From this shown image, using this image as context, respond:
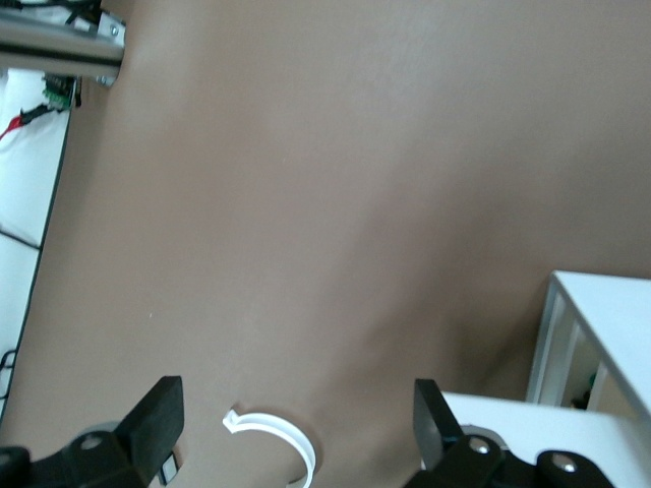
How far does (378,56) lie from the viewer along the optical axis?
408mm

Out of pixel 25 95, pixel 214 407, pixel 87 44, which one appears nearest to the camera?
pixel 87 44

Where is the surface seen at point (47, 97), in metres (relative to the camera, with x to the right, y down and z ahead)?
(-0.360, -0.191, 0.500)

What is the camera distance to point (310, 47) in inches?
16.50

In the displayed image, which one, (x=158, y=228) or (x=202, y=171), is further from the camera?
(x=158, y=228)

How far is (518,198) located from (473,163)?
6.3 cm

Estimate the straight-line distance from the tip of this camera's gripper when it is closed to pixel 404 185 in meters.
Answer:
0.327

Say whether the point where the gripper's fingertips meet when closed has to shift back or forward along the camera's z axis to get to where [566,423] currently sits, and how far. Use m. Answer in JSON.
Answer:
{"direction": "forward", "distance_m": 0.077}

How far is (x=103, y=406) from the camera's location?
68.8 centimetres

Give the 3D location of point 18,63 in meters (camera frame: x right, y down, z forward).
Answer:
(-0.302, -0.178, 0.381)

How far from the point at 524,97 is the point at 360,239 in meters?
0.230

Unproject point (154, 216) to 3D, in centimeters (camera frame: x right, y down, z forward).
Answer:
(-23.6, -4.0, 53.3)

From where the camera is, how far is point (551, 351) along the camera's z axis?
1.459 ft

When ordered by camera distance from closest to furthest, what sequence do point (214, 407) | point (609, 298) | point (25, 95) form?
point (609, 298) < point (25, 95) < point (214, 407)

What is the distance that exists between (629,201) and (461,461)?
0.426 metres

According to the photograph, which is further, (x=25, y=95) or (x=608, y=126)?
(x=25, y=95)

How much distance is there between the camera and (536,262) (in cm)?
44.5

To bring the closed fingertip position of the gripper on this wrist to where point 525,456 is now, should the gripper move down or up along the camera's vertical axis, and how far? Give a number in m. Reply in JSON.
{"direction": "down", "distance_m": 0.060}

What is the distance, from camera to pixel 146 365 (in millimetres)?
631

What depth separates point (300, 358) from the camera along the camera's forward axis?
56.0 centimetres

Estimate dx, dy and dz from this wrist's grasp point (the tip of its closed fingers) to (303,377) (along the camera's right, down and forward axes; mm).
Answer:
(-25, 132, 407)

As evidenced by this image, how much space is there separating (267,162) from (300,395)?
34.4 cm

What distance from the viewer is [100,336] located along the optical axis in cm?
63.2

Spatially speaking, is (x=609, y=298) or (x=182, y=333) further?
(x=182, y=333)

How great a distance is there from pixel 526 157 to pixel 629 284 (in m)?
0.171

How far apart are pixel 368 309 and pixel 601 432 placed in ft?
0.981

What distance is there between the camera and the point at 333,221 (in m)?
0.480
